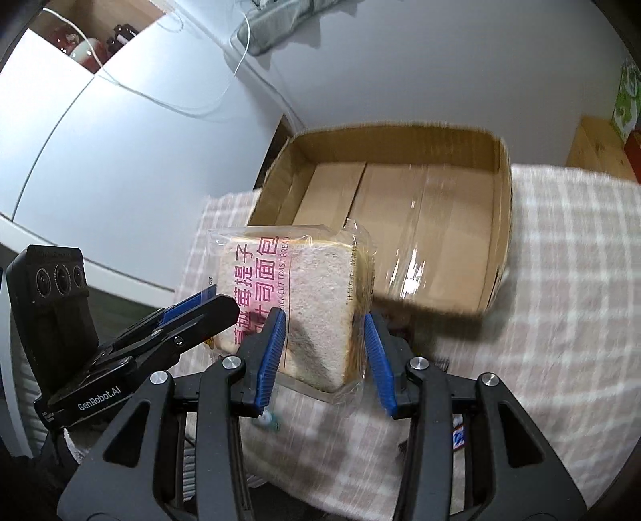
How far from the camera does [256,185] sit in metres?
0.661

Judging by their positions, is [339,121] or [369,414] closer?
[369,414]

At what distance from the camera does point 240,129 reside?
0.577 meters

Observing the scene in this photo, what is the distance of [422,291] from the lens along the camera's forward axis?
0.699 feet

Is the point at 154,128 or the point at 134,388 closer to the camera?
the point at 134,388

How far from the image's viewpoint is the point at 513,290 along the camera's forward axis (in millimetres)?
174

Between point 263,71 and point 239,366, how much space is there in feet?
2.471

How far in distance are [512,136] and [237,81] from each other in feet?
2.731

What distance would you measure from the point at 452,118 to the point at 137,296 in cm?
89.9

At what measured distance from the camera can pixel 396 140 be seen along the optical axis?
24.1cm

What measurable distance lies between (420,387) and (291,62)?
0.730m

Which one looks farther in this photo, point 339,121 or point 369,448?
point 339,121

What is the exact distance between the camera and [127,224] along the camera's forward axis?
350mm

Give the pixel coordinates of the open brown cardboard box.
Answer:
[401, 200]

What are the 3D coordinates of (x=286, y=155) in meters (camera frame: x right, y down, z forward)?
(-0.046, -0.127, 0.302)

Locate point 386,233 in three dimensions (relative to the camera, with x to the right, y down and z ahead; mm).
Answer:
(68, -20, 252)

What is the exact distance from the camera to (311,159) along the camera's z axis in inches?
13.01

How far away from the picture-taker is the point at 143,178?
37.0cm
